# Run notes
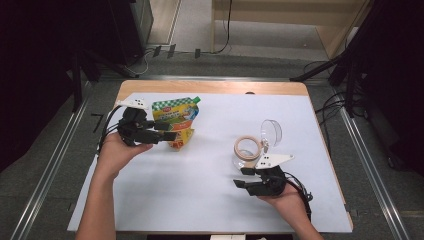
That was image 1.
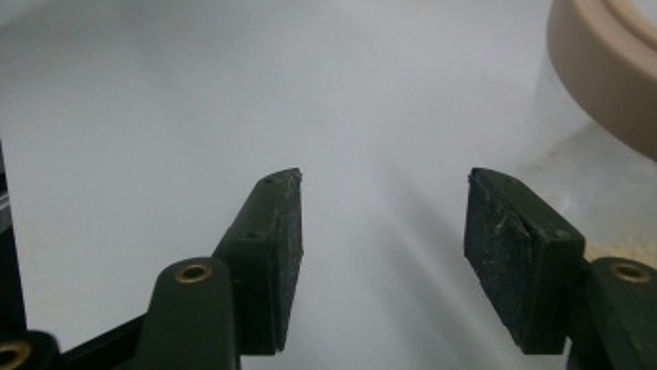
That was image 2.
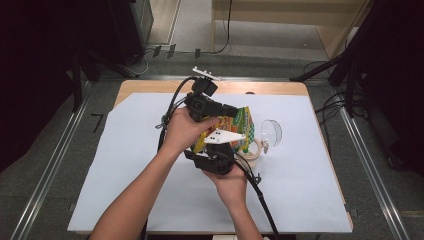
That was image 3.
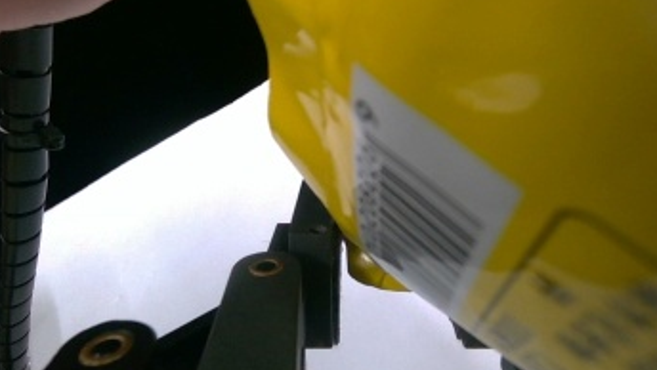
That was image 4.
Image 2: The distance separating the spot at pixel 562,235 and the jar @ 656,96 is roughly 0.026 metres.
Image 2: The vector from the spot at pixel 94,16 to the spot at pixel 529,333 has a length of 0.342 metres.
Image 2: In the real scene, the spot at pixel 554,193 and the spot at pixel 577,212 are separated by 0.010 metres, point to point.
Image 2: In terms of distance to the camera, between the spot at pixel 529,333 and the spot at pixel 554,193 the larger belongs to the spot at pixel 554,193.
